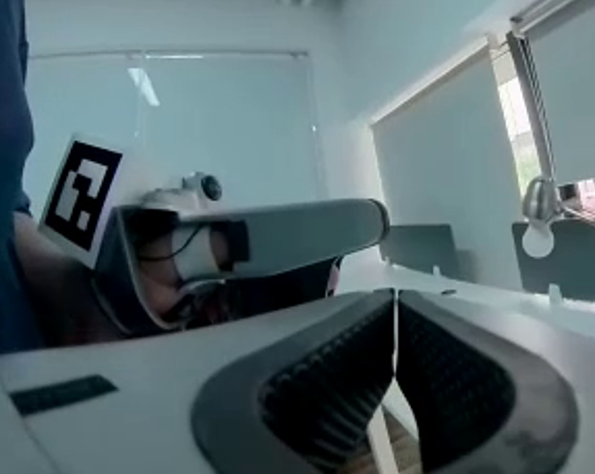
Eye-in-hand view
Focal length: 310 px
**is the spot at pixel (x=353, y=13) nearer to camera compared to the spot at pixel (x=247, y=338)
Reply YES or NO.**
NO.

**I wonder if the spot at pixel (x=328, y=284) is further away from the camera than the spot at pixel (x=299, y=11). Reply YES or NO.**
NO.

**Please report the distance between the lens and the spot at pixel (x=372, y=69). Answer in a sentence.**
Measured from the camera, the spot at pixel (x=372, y=69) is 1.75 m away.

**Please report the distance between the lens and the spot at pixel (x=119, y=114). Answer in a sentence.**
The distance between the lens and the spot at pixel (x=119, y=114) is 2.11 m.

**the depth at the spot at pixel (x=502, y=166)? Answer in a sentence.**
From the lens, the spot at pixel (x=502, y=166) is about 1.06 m away.

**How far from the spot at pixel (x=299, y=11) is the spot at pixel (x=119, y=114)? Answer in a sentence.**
In the real scene, the spot at pixel (x=119, y=114) and the spot at pixel (x=299, y=11) are separated by 1.58 m, point to point.

